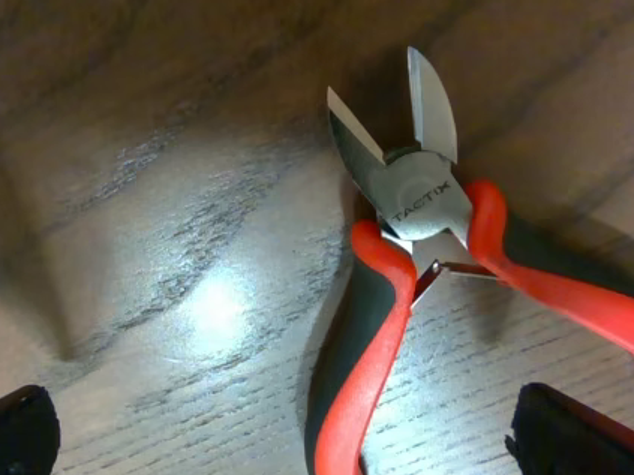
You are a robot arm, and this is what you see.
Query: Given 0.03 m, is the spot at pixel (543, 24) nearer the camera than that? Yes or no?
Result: No
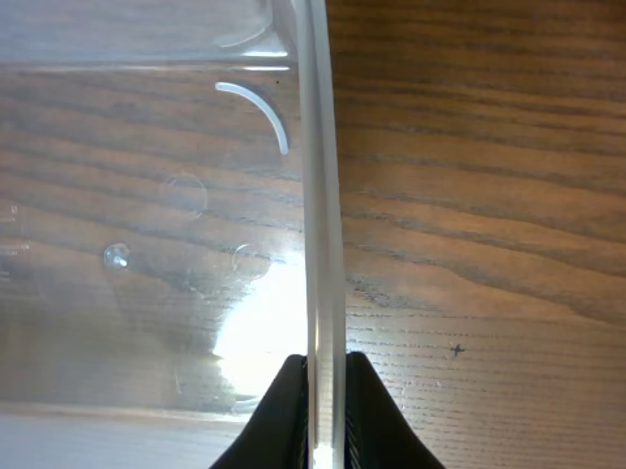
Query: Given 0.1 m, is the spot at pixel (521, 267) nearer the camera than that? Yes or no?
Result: No
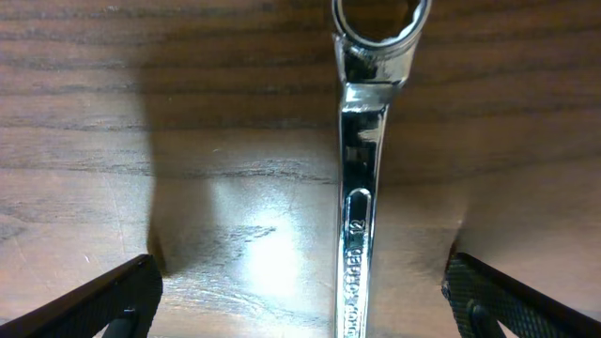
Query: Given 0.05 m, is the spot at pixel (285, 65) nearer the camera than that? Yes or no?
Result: No
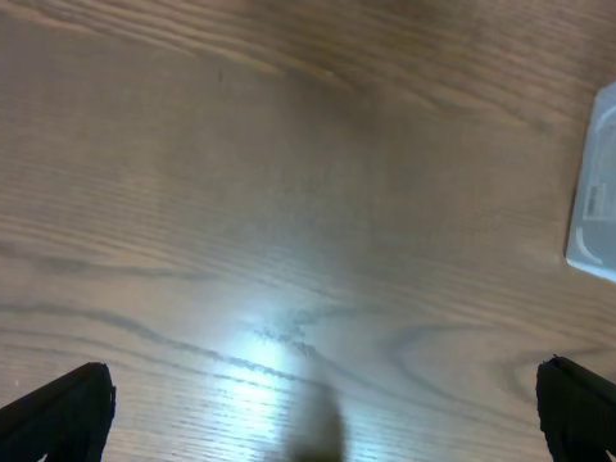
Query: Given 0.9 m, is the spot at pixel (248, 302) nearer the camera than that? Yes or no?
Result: Yes
